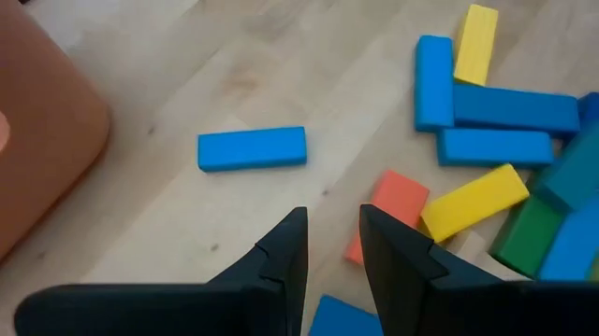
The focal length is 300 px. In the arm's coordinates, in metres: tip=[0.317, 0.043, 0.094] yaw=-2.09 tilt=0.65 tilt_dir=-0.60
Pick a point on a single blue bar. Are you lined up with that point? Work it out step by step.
Single blue bar: at (252, 148)
Going straight down, the gripper lands at: (308, 243)
Offset right in the image ~ -0.040 m
Offset up in the image ~ 0.061 m
Image right, in the arm's axes = (cos(yaw), sin(yaw)) = (cos(-2.09), sin(-2.09)) = (-0.496, -0.868)
Image up, in the arm's axes = (-sin(yaw), cos(yaw)) = (0.868, -0.496)
Move = offset right * image right + offset up * image up = -0.040 * (-0.496, -0.868) + 0.061 * (0.868, -0.496) = (0.073, 0.004) m
New position = tip + move = (0.317, 0.043) + (0.073, 0.004) = (0.390, 0.047) m
Length of the move = sqrt(0.073**2 + 0.004**2) = 0.073 m
Lined up (within 0.02 m)? 0.073 >= 0.02, so no
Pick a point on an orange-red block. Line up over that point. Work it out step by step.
Orange-red block: at (401, 197)
Going straight down, the gripper lands at: (308, 243)
Offset right in the image ~ 0.055 m
Offset up in the image ~ 0.025 m
Image right, in the arm's axes = (cos(yaw), sin(yaw)) = (cos(-2.09), sin(-2.09)) = (-0.496, -0.868)
Image up, in the arm's axes = (-sin(yaw), cos(yaw)) = (0.868, -0.496)
Move = offset right * image right + offset up * image up = 0.055 * (-0.496, -0.868) + 0.025 * (0.868, -0.496) = (-0.006, -0.060) m
New position = tip + move = (0.317, 0.043) + (-0.006, -0.060) = (0.311, -0.017) m
Length of the move = sqrt((-0.006)**2 + (-0.060)**2) = 0.060 m
Already lined up (within 0.02 m)? 0.060 >= 0.02, so no
